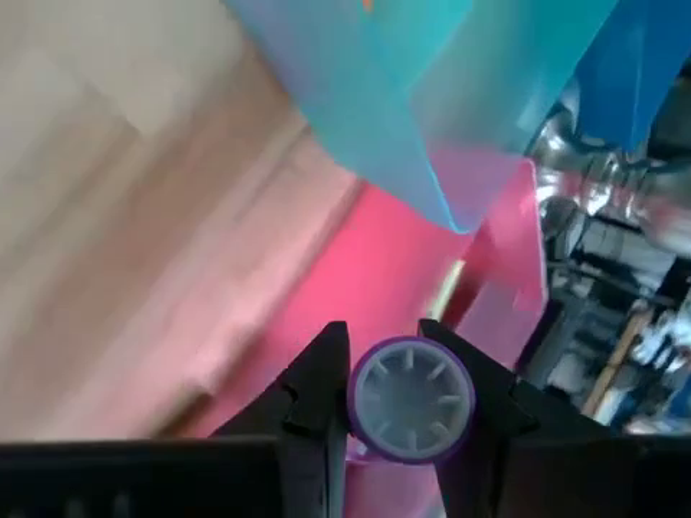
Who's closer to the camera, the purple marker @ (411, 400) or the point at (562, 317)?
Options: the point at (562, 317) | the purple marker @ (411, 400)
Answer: the purple marker @ (411, 400)
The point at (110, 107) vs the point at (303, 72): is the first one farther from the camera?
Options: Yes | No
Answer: No
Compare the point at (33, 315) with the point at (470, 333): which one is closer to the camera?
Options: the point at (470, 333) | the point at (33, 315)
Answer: the point at (33, 315)
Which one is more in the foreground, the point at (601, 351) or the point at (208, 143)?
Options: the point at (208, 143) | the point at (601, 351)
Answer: the point at (208, 143)
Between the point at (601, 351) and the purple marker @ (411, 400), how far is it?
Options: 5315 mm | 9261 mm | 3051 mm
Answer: 3051 mm
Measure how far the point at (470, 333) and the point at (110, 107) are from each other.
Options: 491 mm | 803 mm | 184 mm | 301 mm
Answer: 301 mm
